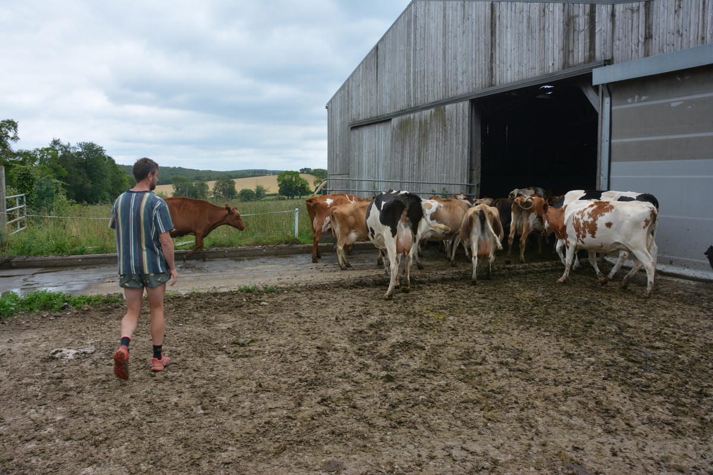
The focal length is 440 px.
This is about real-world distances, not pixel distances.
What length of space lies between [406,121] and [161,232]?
1214cm

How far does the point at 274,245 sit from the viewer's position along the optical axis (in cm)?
1247

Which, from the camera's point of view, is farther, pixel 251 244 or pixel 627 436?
pixel 251 244

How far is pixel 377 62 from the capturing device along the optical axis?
53.7 feet

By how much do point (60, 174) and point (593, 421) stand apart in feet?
163

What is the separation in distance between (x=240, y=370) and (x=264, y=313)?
199cm

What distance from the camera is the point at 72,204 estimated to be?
18.9m

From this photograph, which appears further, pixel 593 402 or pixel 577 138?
pixel 577 138

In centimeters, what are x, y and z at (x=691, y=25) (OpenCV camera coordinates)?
(585, -371, 774)

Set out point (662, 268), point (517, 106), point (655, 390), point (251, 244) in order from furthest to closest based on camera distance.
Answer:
point (517, 106)
point (251, 244)
point (662, 268)
point (655, 390)

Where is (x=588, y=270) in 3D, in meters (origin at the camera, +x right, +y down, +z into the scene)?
(4.82, 0.68, 9.21)

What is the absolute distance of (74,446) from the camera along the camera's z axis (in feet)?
9.88

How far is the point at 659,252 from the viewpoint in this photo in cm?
873

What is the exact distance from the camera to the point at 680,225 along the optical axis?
832cm

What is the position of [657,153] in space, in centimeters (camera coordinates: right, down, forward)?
(582, -163, 859)

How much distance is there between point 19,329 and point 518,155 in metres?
20.9

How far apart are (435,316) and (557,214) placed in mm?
4172

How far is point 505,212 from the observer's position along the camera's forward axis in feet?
36.8

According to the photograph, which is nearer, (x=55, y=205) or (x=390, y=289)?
(x=390, y=289)

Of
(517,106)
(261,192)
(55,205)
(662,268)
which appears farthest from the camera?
(261,192)

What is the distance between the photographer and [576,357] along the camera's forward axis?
4531 mm

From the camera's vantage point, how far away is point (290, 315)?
6.11m

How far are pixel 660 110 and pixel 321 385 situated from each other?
27.9ft
